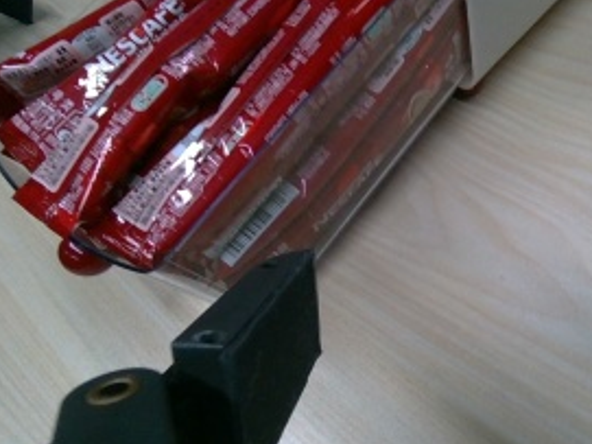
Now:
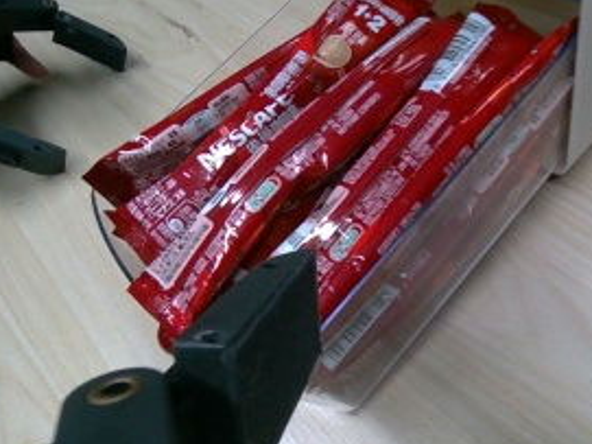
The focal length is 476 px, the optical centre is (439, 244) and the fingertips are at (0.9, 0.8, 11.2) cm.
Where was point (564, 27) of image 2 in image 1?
out of view
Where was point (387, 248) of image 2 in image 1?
[274, 135]
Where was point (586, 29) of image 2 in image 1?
out of view
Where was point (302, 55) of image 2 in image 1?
out of view
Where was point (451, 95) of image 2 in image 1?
out of view
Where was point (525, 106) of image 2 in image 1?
[413, 0]
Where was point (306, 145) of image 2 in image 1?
[195, 46]
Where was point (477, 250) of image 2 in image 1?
[385, 159]
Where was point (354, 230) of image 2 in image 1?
[247, 127]
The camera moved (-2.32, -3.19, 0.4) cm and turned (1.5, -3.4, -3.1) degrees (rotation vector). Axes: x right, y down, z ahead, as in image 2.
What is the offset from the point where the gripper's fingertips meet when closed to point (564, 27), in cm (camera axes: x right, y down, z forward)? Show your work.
Match in image 1: out of view, so can't triangulate
Depth ~ 15.5 cm
Right of the camera = (x - centre x) * depth / focal length = (564 - 439) * 15.5 / 476 = 4.1 cm
Down from the camera = (y - centre y) * depth / focal length = (27 - 244) * 15.5 / 476 = -7.1 cm
From the fingertips = (right, down, depth) - fingertips = (4.1, -7.1, 15.5) - (0.9, 0.8, 11.2) = (3.2, -7.9, 4.3) cm
Between the fingers? no
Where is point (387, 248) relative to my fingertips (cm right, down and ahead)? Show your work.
Match in image 1: (274, 135)
Lens distortion: small
With the camera's turn undone = (274, 135) rotated by (-1.5, 3.4, 3.1) degrees = (311, 142)
Parallax in y = 142 - 248 = -106 px
Pixels from centre = 142 - 244 = -102 px
Depth = (focal length * move down - pixels from centre * move ahead) / parallax = (476 * (-3.19) - (-102) * 0.4) / (-106) = (-1518.44 - (-40.8)) / (-106) = -1477.64 / (-106) = 13.9 cm
Right of the camera = (x - centre x) * depth / focal length = (387 - 439) * 13.9 / 476 = -1.5 cm
Down from the camera = (y - centre y) * depth / focal length = (248 - 244) * 13.9 / 476 = 0.1 cm
From the fingertips = (right, down, depth) - fingertips = (-1.5, 0.1, 13.9) - (0.9, 0.8, 11.2) = (-2.4, -0.7, 2.7) cm
Between the fingers? no
